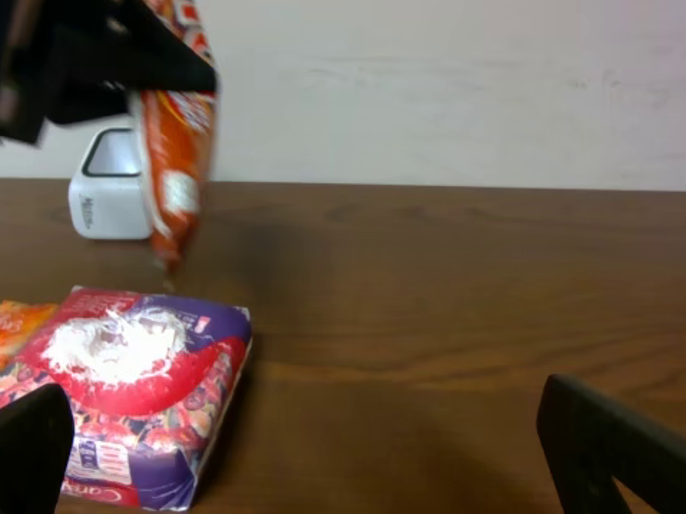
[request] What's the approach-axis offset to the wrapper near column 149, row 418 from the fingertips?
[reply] approximately 9.9 centimeters
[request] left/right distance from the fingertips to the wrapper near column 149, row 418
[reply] 7.2 centimeters to the left
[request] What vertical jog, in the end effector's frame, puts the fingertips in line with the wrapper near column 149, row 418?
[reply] 9.5 centimeters down
